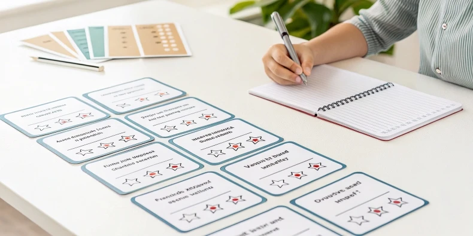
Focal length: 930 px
I need to know which of the beige color swatch at pixel (122, 42) and the flash card at pixel (197, 201) is farther from the camera.
[a] the beige color swatch
[b] the flash card
Answer: [a]
Is the beige color swatch at pixel (122, 42)'s width under 0.082 ft?
[a] No
[b] Yes
Answer: [a]
How long is the flash card at pixel (197, 201) please?
[a] 0.3 ft
[b] 0.2 ft
[c] 0.6 ft
Answer: [c]
